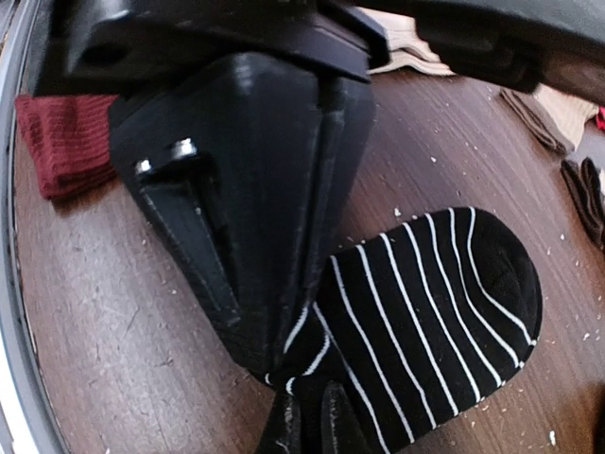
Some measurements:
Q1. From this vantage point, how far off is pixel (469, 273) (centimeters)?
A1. 12.6 cm, roughly.

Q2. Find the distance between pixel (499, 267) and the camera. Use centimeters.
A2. That's 12.6 cm.

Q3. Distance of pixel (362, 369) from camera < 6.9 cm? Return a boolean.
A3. false

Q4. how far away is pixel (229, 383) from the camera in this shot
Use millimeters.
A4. Around 94 mm.

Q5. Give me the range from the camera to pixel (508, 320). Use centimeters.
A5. Roughly 11.6 cm.

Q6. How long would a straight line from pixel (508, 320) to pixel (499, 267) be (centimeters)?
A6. It comes to 2.4 cm.

